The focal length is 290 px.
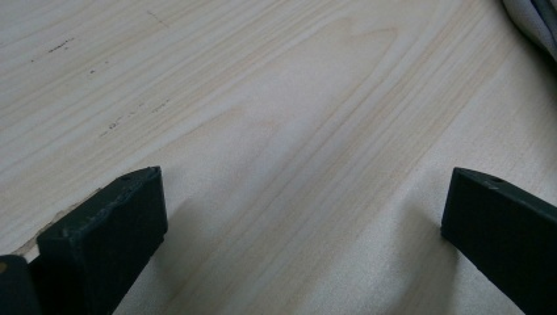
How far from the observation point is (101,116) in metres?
0.12

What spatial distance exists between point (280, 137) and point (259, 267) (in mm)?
51

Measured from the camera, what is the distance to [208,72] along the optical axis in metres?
0.13

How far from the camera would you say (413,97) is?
0.13 m

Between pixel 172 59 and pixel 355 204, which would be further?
pixel 172 59

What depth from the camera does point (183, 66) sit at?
135mm

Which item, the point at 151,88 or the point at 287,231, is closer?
the point at 287,231

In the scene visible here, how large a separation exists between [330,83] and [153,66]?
8.4 centimetres

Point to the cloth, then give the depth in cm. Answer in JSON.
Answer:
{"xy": [535, 21], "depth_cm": 14.1}

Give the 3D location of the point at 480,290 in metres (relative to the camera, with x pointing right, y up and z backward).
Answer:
(0.068, -0.045, -0.096)

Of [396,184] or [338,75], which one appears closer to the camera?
[396,184]

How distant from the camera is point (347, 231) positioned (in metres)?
0.10

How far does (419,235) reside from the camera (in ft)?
0.34

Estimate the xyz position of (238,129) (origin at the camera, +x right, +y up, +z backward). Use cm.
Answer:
(-1.7, 1.2, -12.1)

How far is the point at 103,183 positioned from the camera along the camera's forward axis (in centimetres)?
11.0

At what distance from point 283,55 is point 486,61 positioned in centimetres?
9.9

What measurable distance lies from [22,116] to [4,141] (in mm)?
13

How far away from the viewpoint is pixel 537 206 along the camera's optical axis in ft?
0.20
